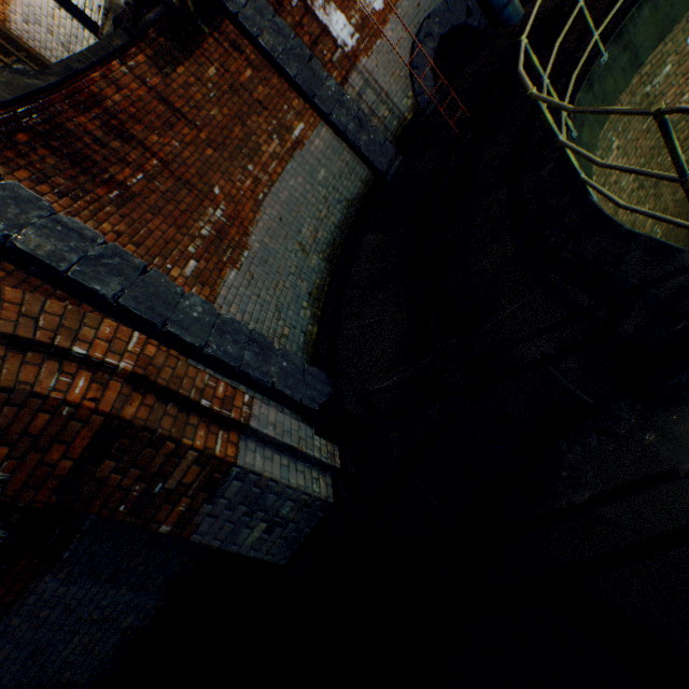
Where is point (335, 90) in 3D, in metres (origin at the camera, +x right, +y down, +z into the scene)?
(-0.17, -4.66, 6.33)

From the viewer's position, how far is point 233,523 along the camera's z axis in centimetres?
307

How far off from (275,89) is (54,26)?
4067 millimetres

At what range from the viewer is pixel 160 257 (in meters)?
3.76

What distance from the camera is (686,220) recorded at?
22.2ft

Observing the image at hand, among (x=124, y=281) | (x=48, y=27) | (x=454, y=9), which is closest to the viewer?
(x=124, y=281)

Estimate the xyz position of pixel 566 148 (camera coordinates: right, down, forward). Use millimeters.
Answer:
(1949, -1722, 3020)

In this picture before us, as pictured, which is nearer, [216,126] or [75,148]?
[75,148]

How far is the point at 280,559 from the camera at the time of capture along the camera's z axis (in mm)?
3387

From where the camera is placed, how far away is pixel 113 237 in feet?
11.4

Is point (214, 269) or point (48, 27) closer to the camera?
point (214, 269)

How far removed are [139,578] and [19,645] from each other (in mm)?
1309

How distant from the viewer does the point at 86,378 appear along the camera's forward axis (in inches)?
94.9

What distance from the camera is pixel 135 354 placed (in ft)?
8.73

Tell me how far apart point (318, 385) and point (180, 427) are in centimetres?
170

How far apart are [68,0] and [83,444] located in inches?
302

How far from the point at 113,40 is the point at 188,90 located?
944mm

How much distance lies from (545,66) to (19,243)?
746 centimetres

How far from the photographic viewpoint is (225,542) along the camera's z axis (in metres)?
3.11

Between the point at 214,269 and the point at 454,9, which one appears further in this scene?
the point at 454,9

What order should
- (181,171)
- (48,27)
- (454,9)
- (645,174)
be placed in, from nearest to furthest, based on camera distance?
(645,174) < (181,171) < (48,27) < (454,9)

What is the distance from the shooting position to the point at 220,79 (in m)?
5.38

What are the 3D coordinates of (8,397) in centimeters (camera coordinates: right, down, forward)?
(-203, 32, 208)
